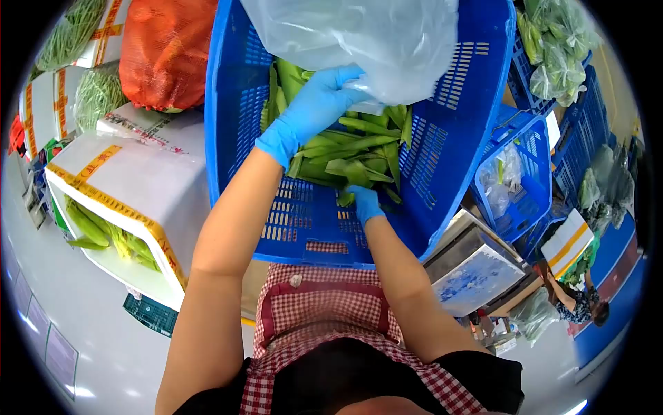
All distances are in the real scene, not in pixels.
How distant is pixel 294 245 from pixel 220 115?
30.4 cm

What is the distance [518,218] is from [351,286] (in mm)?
1261

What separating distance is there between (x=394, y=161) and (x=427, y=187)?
148 millimetres

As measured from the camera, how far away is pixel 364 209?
1.521 feet

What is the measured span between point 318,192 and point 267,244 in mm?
245

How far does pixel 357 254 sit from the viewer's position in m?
0.469

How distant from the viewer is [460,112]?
1.107 feet

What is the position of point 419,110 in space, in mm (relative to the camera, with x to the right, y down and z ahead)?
(252, -257, 500)

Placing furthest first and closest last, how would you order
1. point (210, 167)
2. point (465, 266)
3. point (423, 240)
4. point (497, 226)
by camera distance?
point (497, 226) > point (465, 266) > point (423, 240) > point (210, 167)

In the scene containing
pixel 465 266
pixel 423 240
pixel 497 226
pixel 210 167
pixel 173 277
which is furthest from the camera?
pixel 497 226

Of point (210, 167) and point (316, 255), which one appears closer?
point (210, 167)

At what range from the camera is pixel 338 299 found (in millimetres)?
464

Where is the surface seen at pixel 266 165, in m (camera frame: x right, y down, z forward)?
(-0.066, -0.043, 0.224)

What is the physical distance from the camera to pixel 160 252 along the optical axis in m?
0.284

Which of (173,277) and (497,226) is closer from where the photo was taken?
(173,277)

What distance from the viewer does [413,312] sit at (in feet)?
0.910

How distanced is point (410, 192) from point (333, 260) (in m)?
0.263

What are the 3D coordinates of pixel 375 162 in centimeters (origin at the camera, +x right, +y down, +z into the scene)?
(13.7, -12.3, 58.8)

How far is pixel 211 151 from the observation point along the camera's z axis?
0.918ft

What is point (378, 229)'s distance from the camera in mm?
419

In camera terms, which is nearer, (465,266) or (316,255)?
(316,255)

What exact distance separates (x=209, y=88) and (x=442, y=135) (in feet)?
1.490

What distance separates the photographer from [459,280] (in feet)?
2.069
